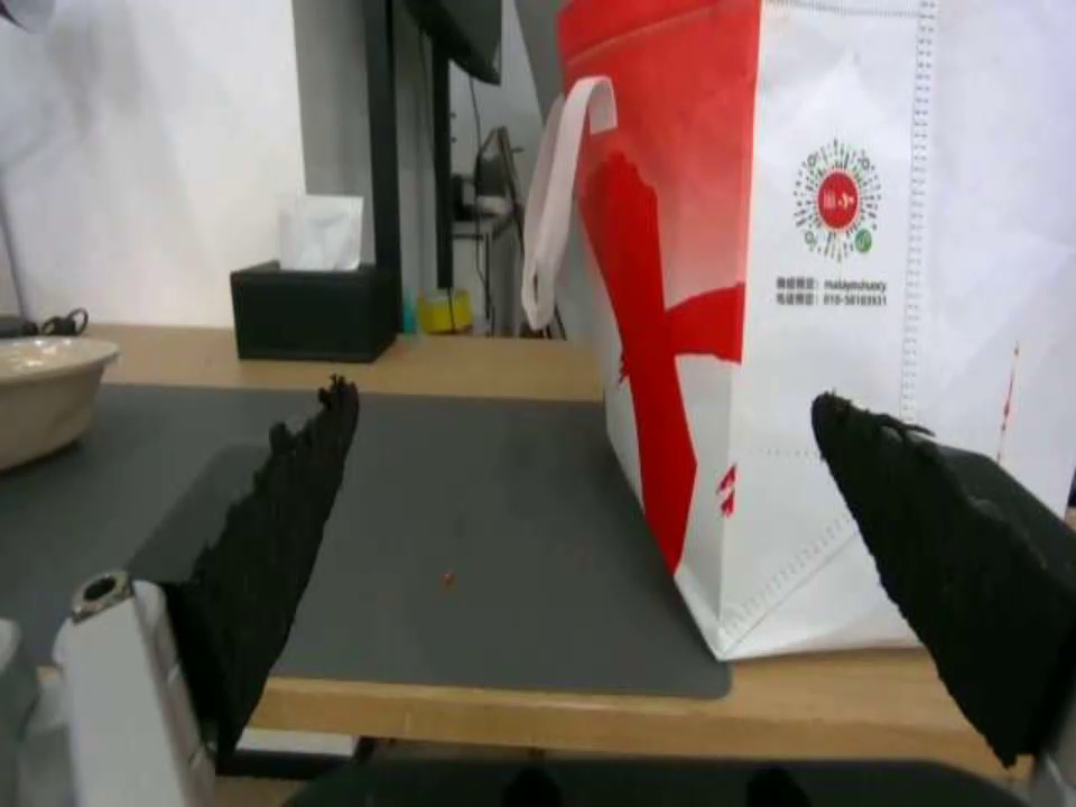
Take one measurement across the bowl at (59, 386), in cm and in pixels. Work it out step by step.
Actual size ≈ 10.6 cm
Endpoints: (59, 337), (59, 448)
Size in pixels = 448 − 337 = 111 px
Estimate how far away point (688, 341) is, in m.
0.306
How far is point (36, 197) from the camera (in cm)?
92.1
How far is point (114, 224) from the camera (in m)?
0.924
